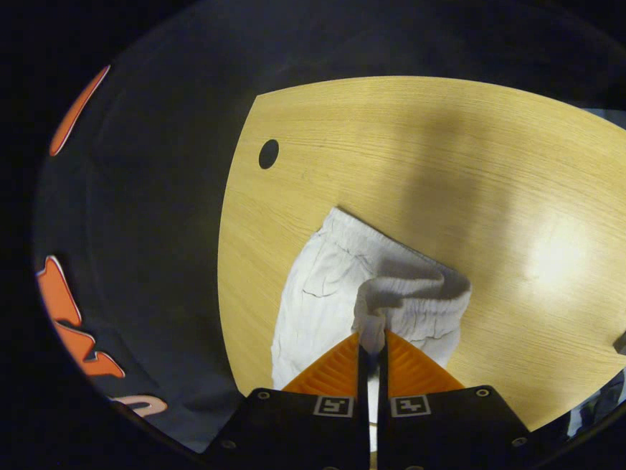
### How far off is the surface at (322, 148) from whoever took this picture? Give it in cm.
Around 27.3 centimeters

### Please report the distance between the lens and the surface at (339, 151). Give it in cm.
Around 25.5 centimeters

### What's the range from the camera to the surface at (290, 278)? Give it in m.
Around 0.302 meters

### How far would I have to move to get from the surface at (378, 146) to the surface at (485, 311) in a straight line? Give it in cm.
Around 21.5 centimeters

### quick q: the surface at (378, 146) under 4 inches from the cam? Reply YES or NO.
NO

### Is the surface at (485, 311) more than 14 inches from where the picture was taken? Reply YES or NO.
NO

